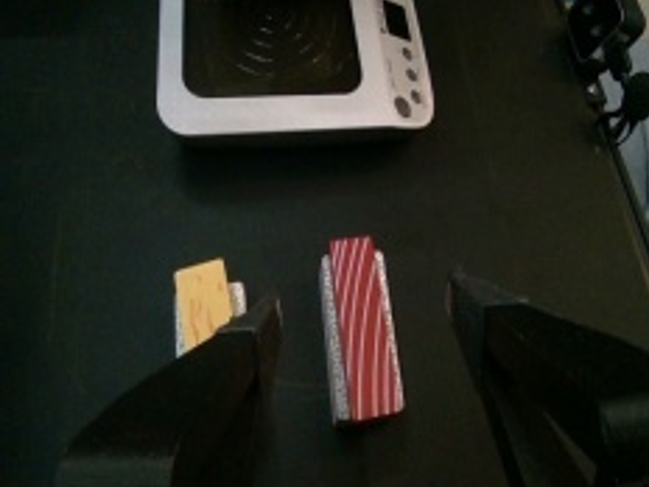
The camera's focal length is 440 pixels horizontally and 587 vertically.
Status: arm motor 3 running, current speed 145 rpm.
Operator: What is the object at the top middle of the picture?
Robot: It is a white device with a dark square panel and a small display and buttons on its right side.
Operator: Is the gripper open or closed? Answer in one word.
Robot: Open
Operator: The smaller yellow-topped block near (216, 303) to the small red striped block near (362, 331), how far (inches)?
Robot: 2.9
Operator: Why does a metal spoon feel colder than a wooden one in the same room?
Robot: Metal conducts heat away from your hand faster than wood does.
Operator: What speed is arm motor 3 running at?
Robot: 145 rpm
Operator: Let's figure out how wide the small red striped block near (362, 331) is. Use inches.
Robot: 1.4
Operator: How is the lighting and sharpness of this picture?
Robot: The picture is dim and somewhat blurry.
